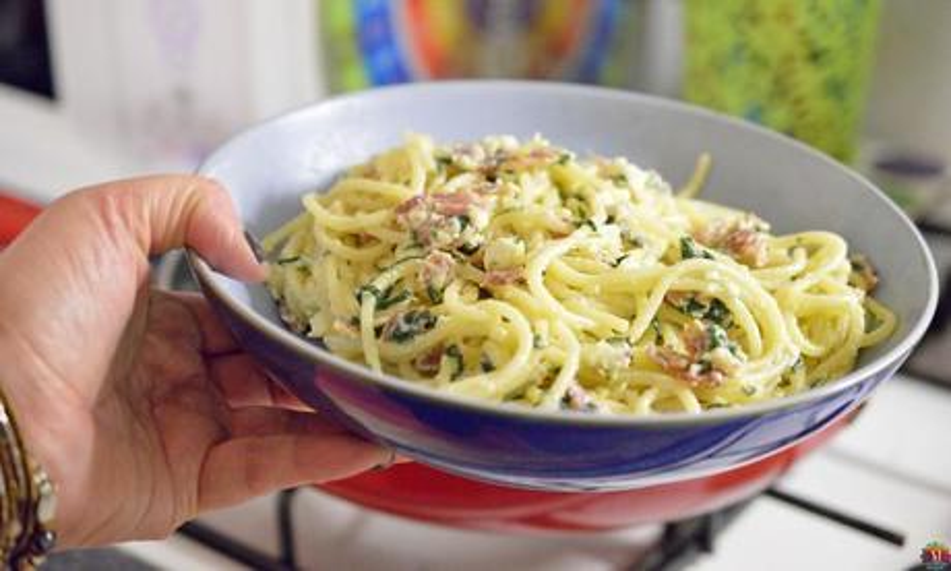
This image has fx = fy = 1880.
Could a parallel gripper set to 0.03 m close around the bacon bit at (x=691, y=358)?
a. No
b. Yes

b

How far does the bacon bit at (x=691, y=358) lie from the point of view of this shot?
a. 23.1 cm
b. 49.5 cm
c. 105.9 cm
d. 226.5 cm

b

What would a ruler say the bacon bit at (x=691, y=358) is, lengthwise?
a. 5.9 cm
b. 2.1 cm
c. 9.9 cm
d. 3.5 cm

b

